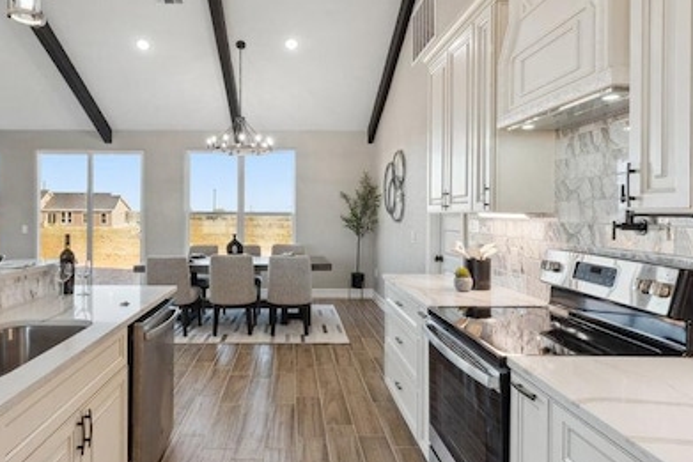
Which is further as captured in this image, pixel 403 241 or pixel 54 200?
pixel 54 200

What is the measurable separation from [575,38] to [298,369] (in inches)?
130

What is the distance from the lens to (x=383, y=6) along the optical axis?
5446 millimetres

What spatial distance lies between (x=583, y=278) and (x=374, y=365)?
99.5 inches

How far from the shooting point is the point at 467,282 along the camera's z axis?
2.81 m

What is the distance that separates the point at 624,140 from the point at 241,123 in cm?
458

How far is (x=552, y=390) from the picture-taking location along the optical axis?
4.44 feet

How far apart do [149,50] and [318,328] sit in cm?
408

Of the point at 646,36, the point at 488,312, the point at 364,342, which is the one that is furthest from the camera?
the point at 364,342

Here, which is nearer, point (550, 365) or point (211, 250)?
point (550, 365)

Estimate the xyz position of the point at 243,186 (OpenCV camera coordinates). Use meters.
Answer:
(-1.77, -0.75, 7.72)

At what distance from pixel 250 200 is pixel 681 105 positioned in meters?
6.91

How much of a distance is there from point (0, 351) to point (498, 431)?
1.96 metres

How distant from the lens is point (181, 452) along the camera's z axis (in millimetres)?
2626

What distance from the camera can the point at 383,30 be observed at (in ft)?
19.0

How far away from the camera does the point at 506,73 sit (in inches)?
87.6

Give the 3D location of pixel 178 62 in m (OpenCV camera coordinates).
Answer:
(-2.25, -2.24, 5.92)

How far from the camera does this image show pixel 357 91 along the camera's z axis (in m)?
6.89

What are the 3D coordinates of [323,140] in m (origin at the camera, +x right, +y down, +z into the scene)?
(-0.44, -1.52, 7.82)

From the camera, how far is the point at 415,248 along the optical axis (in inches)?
210

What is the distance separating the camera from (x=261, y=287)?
18.8 feet

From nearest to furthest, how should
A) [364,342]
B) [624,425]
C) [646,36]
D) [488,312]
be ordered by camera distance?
[624,425]
[646,36]
[488,312]
[364,342]

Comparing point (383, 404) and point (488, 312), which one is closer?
point (488, 312)
